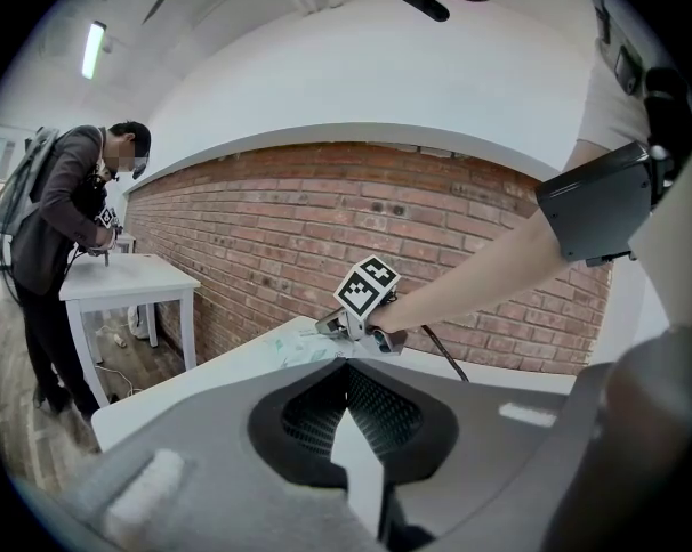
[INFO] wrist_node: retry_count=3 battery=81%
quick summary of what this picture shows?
A wide fisheye view of a room with a brick wall and white tables, where a person in a dark cap works at the left and another person's arm reaches over the nearer table by a cube with black-and-white markers.
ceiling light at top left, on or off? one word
On
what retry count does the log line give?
The log line gives a retry count of 3.
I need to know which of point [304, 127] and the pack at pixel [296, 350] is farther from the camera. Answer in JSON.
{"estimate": "point [304, 127]"}
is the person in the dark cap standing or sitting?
Standing, head bent down
